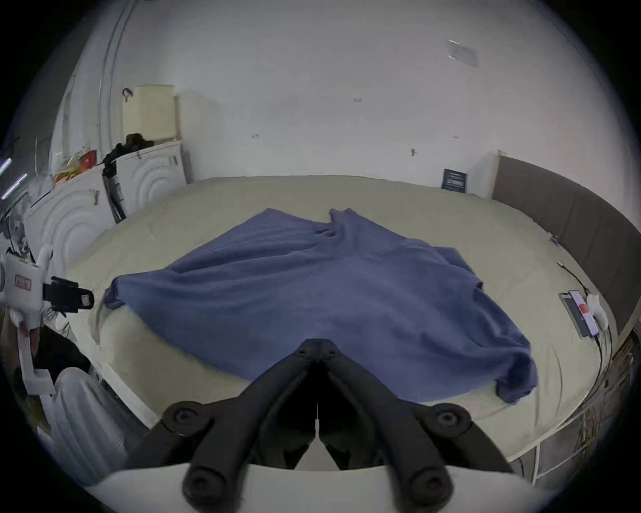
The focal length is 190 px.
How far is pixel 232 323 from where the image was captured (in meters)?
0.19

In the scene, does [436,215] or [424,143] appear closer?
[436,215]

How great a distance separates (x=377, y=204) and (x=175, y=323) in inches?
22.66

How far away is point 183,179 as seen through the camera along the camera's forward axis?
3.606ft

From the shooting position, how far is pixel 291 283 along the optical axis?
0.24m

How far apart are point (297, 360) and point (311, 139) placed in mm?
1173

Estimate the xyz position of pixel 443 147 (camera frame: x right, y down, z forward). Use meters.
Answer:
(0.734, -0.652, 0.851)

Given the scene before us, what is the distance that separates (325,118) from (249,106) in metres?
0.51

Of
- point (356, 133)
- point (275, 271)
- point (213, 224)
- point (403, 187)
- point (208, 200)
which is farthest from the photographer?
point (356, 133)

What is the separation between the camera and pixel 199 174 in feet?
3.98

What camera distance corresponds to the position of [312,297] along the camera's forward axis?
0.22 metres

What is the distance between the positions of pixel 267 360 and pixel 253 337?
0.099ft

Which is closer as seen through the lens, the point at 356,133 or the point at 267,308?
the point at 267,308

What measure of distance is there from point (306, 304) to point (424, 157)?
3.759 ft

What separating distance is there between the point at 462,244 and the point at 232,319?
47.2 cm

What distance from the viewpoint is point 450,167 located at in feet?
2.97

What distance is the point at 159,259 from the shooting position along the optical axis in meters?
0.32

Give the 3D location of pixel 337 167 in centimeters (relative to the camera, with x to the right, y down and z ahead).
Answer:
(9.9, -53.7, 106.0)

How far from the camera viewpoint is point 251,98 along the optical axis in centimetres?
86.8

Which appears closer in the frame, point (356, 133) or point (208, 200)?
point (208, 200)

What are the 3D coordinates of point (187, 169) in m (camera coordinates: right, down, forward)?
(-1.092, -0.719, 1.196)

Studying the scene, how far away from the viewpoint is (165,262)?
0.31 meters

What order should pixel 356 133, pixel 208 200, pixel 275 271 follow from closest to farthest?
pixel 275 271 → pixel 208 200 → pixel 356 133
